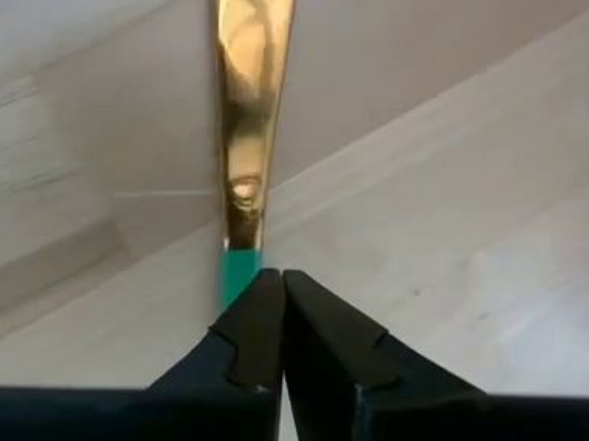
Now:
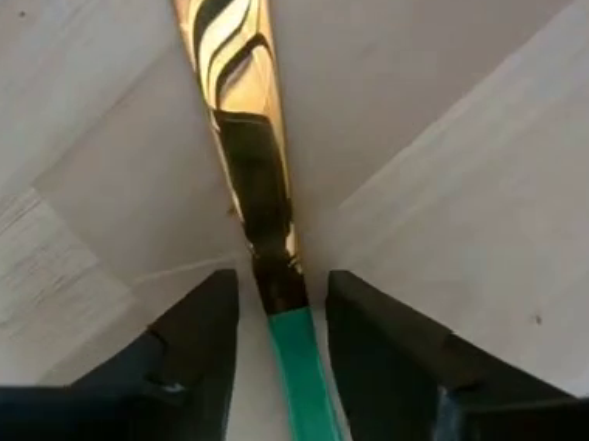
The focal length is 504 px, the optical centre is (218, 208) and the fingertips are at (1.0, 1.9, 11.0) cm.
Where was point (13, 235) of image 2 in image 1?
out of view
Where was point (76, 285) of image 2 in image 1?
[52, 187]
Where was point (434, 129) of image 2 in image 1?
[394, 124]
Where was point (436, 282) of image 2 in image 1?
[354, 248]
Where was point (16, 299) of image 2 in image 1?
out of view
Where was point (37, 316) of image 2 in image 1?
[1, 210]
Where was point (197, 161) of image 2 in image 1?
[191, 104]
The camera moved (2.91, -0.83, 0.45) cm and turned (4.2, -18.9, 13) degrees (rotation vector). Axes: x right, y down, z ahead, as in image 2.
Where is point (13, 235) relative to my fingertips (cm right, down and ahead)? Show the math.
Same point in image 1: out of view, so can't triangulate
Depth by eye ~ 9.8 cm
Right of the camera = (x - centre x) * depth / focal length = (13 - 218) * 9.8 / 504 = -4.0 cm
Down from the camera = (y - centre y) * depth / focal length = (235 - 208) * 9.8 / 504 = 0.5 cm
Offset = (right, down, depth) - fingertips = (-4.0, 0.5, 9.8) - (1.0, 1.9, 11.0) = (-5.0, -1.4, -1.2) cm
Would closing now pinch that exact spot? no
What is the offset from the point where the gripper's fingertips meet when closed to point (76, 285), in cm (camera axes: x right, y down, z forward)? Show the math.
Same point in image 1: (52, 187)
Lens distortion: small
With the camera's turn undone = (52, 187) rotated by (-4.2, 18.9, -13) degrees = (226, 242)
Shift in x = 226 - 76 = 150 px
Pixels from centre = 226 - 218 = 8 px
Depth = (focal length * move right - pixels from centre * move ahead) / shift = (504 * 2.91 - 8 * 0.45) / 150 = (1466.64 - 3.6) / 150 = 1463.04 / 150 = 9.8 cm
Right of the camera = (x - centre x) * depth / focal length = (76 - 218) * 9.8 / 504 = -2.8 cm
Down from the camera = (y - centre y) * depth / focal length = (285 - 208) * 9.8 / 504 = 1.5 cm
Offset = (right, down, depth) - fingertips = (-2.8, 1.5, 9.8) - (1.0, 1.9, 11.0) = (-3.8, -0.4, -1.2) cm
Would closing now pinch that exact spot? maybe
